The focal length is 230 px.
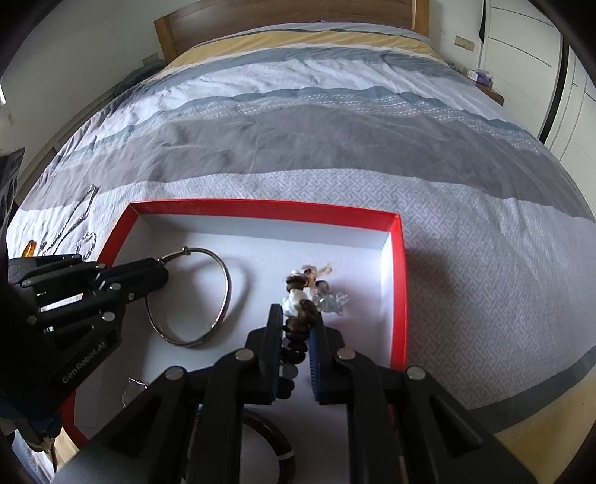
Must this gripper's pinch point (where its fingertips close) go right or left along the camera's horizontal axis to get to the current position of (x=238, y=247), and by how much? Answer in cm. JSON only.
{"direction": "left", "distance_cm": 4.1}

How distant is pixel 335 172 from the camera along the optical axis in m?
0.182

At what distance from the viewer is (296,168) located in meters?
0.191

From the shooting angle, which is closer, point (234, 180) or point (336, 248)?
point (336, 248)

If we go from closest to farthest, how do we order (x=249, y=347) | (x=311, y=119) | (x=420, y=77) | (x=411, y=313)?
(x=249, y=347) < (x=411, y=313) < (x=311, y=119) < (x=420, y=77)

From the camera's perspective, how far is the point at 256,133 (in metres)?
0.239

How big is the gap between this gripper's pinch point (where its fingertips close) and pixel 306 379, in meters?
0.038

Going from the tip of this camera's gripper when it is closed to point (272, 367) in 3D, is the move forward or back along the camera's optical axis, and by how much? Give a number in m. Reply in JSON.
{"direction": "back", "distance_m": 0.059}

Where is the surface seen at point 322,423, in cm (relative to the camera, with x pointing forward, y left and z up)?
(9.5, -1.5, -9.1)

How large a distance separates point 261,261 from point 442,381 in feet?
0.447

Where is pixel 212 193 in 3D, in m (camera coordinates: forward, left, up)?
(0.189, 0.072, 0.050)

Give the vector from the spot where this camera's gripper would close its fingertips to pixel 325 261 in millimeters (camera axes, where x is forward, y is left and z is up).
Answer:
(14, -18, 30)

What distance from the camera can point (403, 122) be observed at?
0.231 meters

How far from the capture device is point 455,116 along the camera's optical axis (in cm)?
24.8

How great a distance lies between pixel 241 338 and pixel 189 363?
0.039m

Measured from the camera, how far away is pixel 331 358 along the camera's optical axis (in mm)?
74

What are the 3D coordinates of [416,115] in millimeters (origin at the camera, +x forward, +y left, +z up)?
(242, -167, 186)

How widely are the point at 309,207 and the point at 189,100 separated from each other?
441 mm

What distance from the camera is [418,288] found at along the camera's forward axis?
124 millimetres

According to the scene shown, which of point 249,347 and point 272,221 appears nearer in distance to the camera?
point 249,347

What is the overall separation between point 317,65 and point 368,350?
608 mm

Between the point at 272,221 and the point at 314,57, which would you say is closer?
the point at 272,221

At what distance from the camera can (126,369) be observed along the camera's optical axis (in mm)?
116

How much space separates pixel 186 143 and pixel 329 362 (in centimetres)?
29.3

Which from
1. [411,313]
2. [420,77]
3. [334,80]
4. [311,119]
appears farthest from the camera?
[420,77]

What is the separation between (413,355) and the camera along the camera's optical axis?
0.106m

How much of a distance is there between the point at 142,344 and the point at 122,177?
0.236 meters
